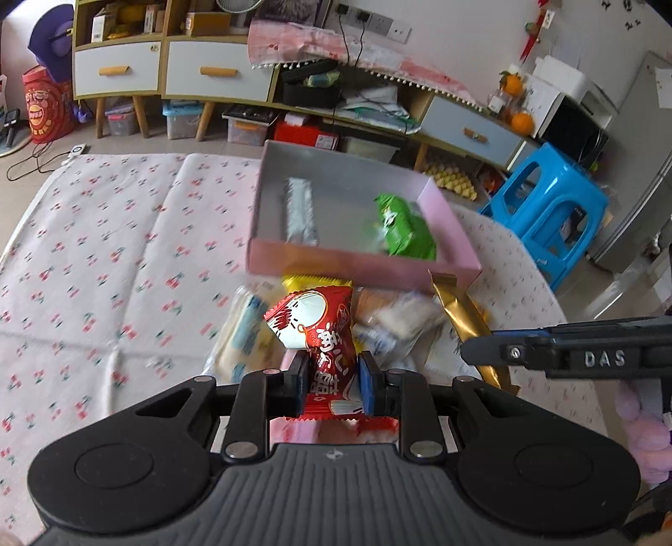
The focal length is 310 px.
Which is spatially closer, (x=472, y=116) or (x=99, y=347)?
(x=99, y=347)

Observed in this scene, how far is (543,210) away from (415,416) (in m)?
1.07

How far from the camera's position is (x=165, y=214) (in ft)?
1.01

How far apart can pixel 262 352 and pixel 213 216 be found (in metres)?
0.18

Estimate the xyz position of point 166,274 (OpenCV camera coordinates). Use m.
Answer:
(-0.157, -0.011, 0.264)

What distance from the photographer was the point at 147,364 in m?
0.21

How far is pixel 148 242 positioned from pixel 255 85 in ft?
2.73

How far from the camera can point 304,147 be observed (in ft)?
1.28

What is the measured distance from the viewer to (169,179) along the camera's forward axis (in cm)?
34.3

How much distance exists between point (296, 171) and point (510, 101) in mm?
1141

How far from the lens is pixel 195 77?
0.78 metres

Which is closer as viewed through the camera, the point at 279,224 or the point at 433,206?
the point at 279,224

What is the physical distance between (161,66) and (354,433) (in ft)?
3.68

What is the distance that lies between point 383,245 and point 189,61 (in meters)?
0.91

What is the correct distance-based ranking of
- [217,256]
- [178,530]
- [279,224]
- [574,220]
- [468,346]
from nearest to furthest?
[178,530], [468,346], [217,256], [279,224], [574,220]

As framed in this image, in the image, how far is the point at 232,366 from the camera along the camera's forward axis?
0.21 m

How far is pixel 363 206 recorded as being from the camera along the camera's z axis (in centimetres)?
41.8

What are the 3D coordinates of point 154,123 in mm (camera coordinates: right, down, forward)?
(-686, -624, 941)

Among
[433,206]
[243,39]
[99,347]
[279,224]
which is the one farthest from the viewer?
[243,39]

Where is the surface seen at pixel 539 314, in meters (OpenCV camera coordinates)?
(0.314, 0.044, 0.402)

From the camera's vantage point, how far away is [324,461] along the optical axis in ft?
0.18

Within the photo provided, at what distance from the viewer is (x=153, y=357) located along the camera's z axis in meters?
0.21

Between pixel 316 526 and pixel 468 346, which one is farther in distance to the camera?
pixel 468 346
